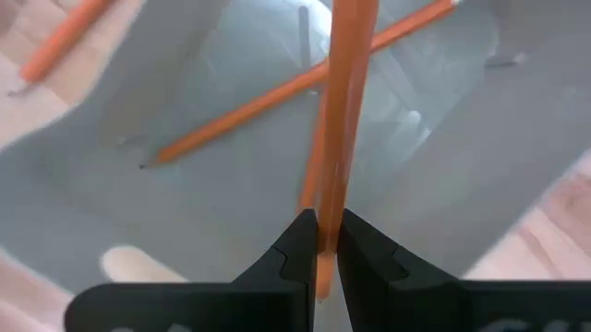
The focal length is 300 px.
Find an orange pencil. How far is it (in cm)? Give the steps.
Position in the image: (38, 64)
Edge pixels: (50, 36), (67, 51)
Apparent size = √((67 - 50)² + (51 - 36)²) = 23 px
Real size ≈ 1.1 cm
Distance from the camera = focal length · real size / apparent size = 300 · 1.1 / 23 = 14.3 cm
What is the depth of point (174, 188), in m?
0.170
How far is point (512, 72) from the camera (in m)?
0.134
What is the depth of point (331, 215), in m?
0.093
